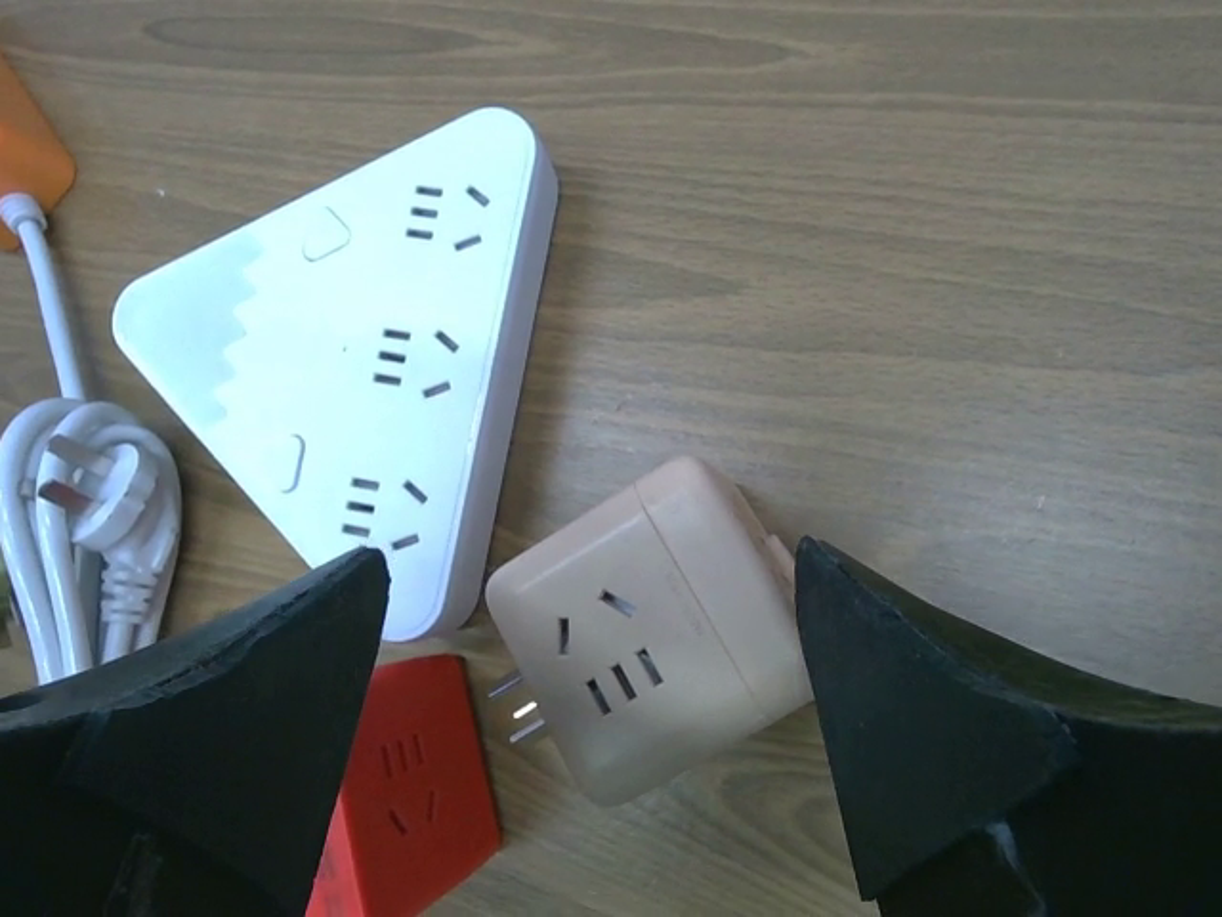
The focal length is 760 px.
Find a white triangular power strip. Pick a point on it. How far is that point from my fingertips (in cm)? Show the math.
Where the fingertips would meet: at (588, 561), depth ≈ 14.9 cm
White triangular power strip: at (363, 363), depth ≈ 20.7 cm
Forward = object depth − fingertip depth = 20.7 − 14.9 = 5.8 cm
Right of the fingertips ≈ -6.4 cm
Down from the fingertips ≈ -4.7 cm
Distance = √(forward² + right² + down²) = √(5.8² + (-6.4)² + (-4.7)²) = 9.8 cm
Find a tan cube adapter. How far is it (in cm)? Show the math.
Pixel: (659, 640)
Edges: (594, 506), (726, 747)
Size in the image = √((726 − 594)² + (747 − 506)²) = 275 px
Real size ≈ 5.6 cm
Distance from the camera = focal length × real size / size in the image = 760 × 5.6 / 275 = 15.5 cm
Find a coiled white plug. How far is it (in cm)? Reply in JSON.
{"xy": [86, 501], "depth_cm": 22.9}
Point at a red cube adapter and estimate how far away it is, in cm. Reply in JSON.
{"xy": [401, 803], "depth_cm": 17.9}
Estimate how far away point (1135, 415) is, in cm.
18.3
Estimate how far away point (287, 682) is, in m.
0.11
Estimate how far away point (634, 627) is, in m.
0.15
